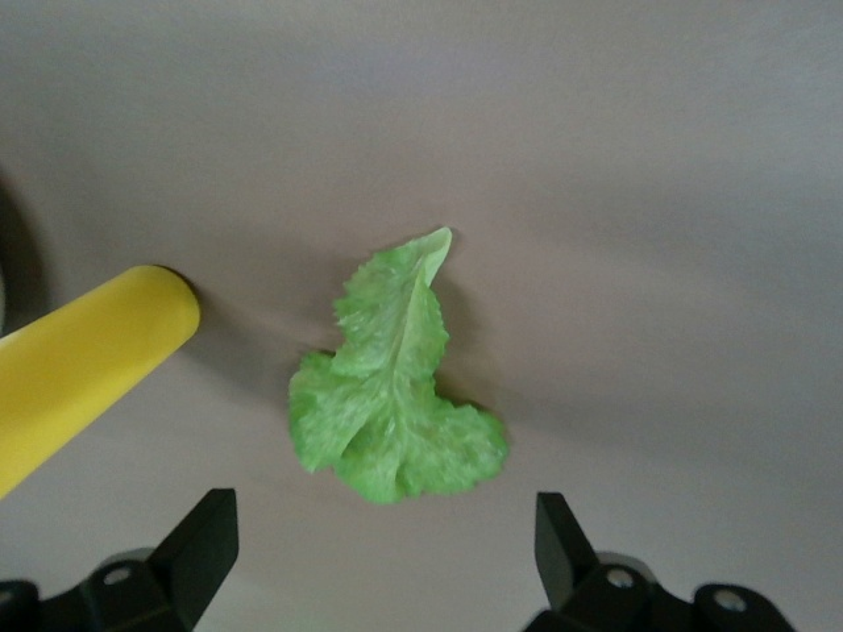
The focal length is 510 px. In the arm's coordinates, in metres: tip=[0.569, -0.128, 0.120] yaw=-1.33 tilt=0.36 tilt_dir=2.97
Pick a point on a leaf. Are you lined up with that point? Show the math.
Leaf: pixel (370, 420)
Going straight down, the gripper lands at: (428, 358)
Offset right in the picture ≈ -0.032 m
Offset up in the picture ≈ -0.044 m
Picture right, in the arm's axes = (cos(yaw), sin(yaw)) = (cos(-1.33), sin(-1.33)) = (0.238, -0.971)
Picture up, in the arm's axes = (-sin(yaw), cos(yaw)) = (0.971, 0.238)
Move = offset right · picture right + offset up · picture up = -0.032 · (0.238, -0.971) + (-0.044) · (0.971, 0.238) = (-0.050, 0.021) m
Goal = tip + move = (0.569, -0.128) + (-0.050, 0.021) = (0.519, -0.107) m
Distance to move = √((-0.050)² + 0.021²) = 0.054 m
Lined up (within 0.02 m)? 0.054 ≥ 0.02, so no
